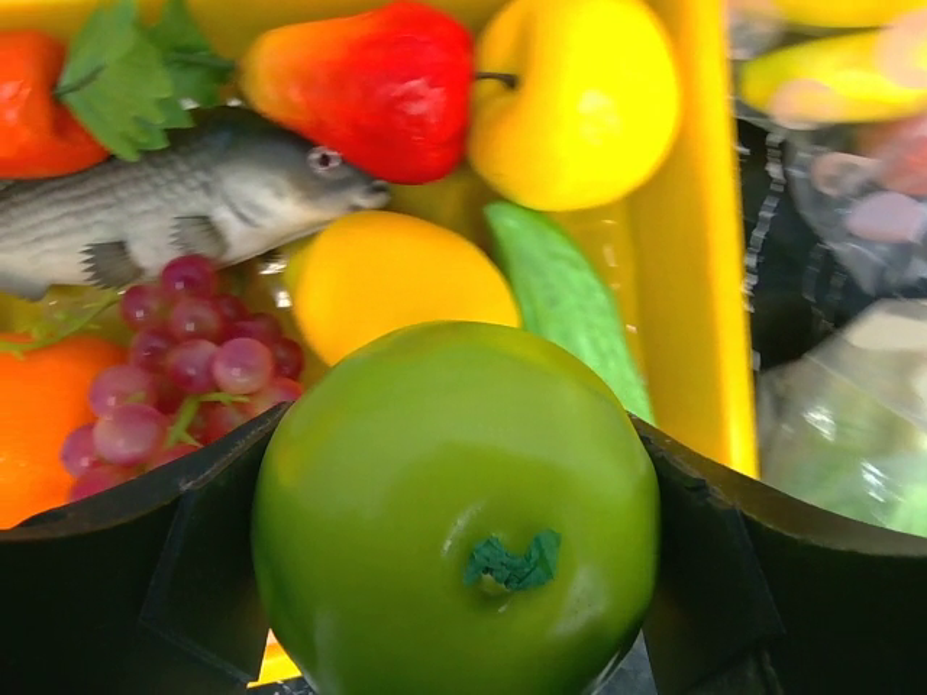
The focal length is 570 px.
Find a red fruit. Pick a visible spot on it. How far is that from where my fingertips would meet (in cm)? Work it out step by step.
Where the fingertips would meet: at (458, 426), depth ≈ 14.9 cm
Red fruit: at (371, 83), depth ≈ 18.3 cm
Ahead = object depth − fingertip depth = 18.3 − 14.9 = 3.4 cm
Right of the fingertips ≈ -2.9 cm
Down from the fingertips ≈ -10.7 cm
Total distance = √(ahead² + right² + down²) = √(3.4² + (-2.9)² + (-10.7)²) = 11.6 cm
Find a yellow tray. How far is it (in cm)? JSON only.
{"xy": [668, 245], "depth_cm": 23.4}
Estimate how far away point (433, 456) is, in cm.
8.2
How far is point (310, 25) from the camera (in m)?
0.186
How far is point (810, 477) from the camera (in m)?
0.219
